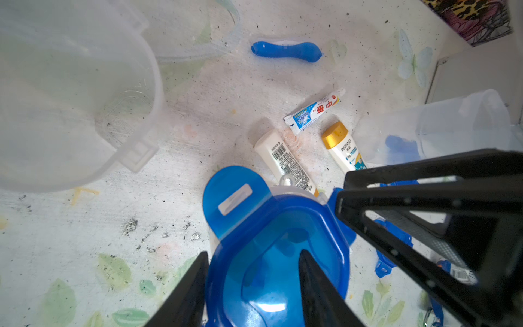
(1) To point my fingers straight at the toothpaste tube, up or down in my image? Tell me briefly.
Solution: Up, toward the toothpaste tube.
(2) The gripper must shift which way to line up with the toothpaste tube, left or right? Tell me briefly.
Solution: My answer: right.
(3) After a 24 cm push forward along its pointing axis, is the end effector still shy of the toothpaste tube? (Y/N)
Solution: N
